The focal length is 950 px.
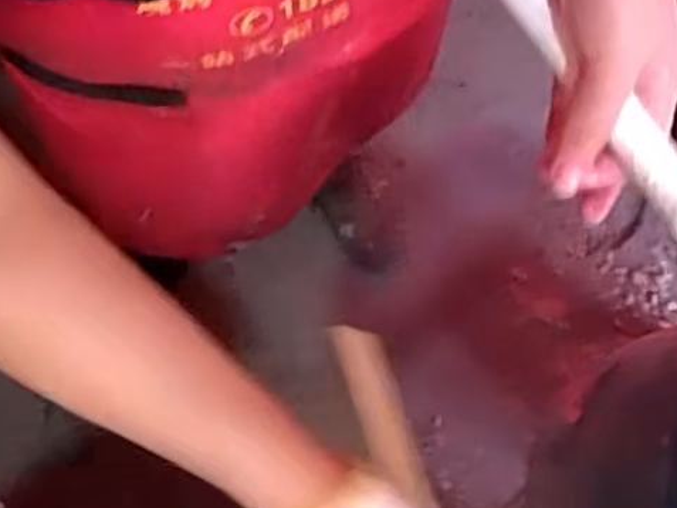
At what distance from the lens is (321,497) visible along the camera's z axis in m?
0.419

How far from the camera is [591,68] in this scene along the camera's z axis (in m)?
0.357

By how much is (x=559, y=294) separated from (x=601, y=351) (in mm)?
101

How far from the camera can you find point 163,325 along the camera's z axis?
0.415 metres

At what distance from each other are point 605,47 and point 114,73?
0.278 m

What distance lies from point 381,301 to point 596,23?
1.027 metres

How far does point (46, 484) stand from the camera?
1328mm

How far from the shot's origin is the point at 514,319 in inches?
52.25

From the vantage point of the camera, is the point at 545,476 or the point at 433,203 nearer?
the point at 545,476

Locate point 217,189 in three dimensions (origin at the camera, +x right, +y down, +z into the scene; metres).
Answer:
(-0.089, -0.049, 0.709)

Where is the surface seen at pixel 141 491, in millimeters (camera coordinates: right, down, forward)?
(-275, 332, 1356)

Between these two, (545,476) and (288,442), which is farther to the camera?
(545,476)

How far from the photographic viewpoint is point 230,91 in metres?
0.553

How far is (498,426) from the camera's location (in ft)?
4.117

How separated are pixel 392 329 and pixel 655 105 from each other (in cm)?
97.4

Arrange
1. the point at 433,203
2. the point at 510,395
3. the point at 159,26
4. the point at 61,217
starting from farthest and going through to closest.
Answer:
the point at 433,203, the point at 510,395, the point at 159,26, the point at 61,217

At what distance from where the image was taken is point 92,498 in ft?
4.390

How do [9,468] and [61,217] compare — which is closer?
[61,217]

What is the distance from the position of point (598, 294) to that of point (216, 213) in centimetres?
72.1

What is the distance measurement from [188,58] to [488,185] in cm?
99.4

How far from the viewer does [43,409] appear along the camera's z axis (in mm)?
1376

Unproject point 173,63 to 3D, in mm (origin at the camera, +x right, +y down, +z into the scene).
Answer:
(-87, -102, 506)

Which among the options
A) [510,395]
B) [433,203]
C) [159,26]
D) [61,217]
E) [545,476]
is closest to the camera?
[61,217]
